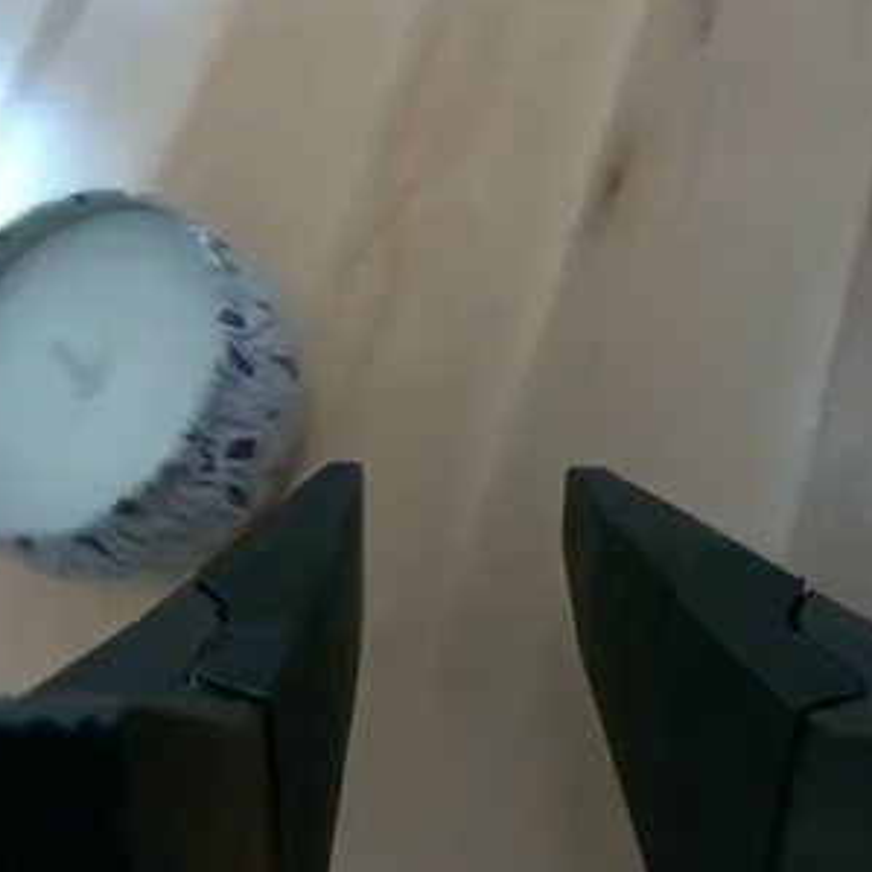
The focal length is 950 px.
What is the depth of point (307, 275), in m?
0.18
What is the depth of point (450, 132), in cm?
18.0
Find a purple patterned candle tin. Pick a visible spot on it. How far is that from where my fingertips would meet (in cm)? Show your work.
Where the fingertips would meet: pixel (466, 525), depth ~ 11.0 cm
Purple patterned candle tin: pixel (103, 383), depth ~ 14.6 cm
Forward = object depth - fingertip depth = 14.6 - 11.0 = 3.6 cm
Right of the fingertips ~ -5.3 cm
Down from the fingertips ~ -1.5 cm
Straight-line distance = sqrt(forward**2 + right**2 + down**2) = sqrt(3.6**2 + (-5.3)**2 + (-1.5)**2) = 6.6 cm
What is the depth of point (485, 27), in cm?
18.7
